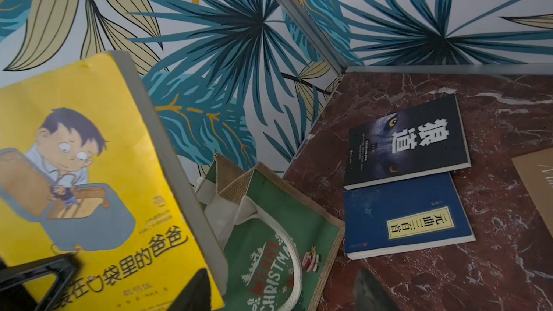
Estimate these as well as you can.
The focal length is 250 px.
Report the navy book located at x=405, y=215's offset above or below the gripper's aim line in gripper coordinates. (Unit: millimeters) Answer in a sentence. The gripper's vertical error to the navy book located at x=405, y=215, expressed in its own frame, is 192 millimeters down.
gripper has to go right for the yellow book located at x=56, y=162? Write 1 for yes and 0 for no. 0
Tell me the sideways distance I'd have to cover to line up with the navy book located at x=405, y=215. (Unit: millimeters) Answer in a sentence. Compared with the fingertips, the navy book located at x=405, y=215 sits off to the side by 199 millimeters right.
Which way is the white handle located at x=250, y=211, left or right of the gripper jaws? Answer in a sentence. Measured against the claw, the white handle located at x=250, y=211 lies left.
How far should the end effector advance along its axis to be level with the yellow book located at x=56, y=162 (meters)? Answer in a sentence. In the gripper's forward direction, the gap from the tips to the yellow book located at x=56, y=162 measures 0.091 meters.
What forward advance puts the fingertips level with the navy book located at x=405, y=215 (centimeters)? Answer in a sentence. Projected onto the approach axis, the distance from the fingertips to the navy book located at x=405, y=215 comes to 24.5 centimeters.
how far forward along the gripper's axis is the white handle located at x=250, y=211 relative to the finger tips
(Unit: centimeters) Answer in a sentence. Along the tool axis, the white handle located at x=250, y=211 sits beyond the tool tip by 20.5 centimeters.
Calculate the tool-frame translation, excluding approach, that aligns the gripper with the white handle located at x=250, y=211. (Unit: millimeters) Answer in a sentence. To center the white handle located at x=250, y=211 on the tool axis, the gripper moves 43 millimeters left and 150 millimeters down.
